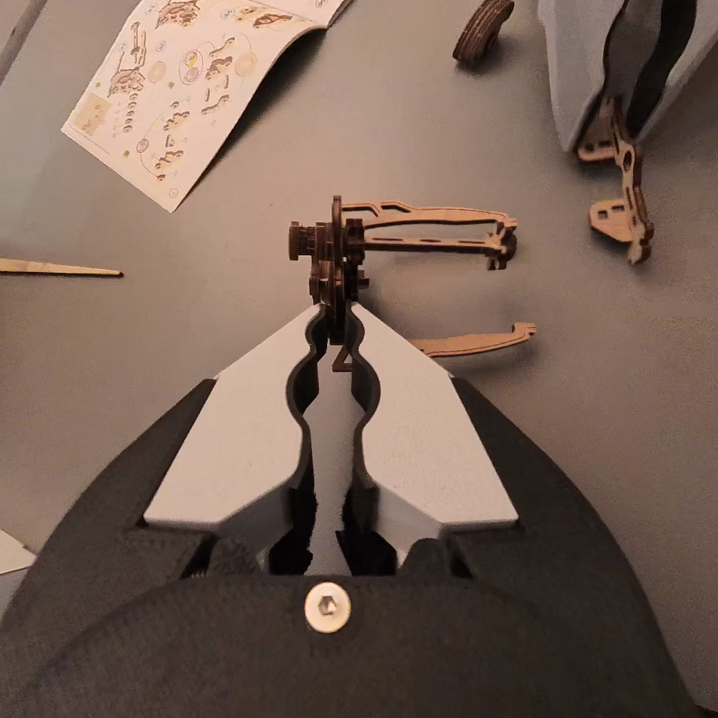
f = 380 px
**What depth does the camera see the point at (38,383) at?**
21.0 centimetres

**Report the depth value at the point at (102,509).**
6.6 centimetres

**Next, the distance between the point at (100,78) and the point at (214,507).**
33.6 centimetres

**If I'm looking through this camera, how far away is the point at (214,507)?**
6.7 centimetres

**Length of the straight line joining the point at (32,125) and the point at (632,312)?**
40.6 centimetres

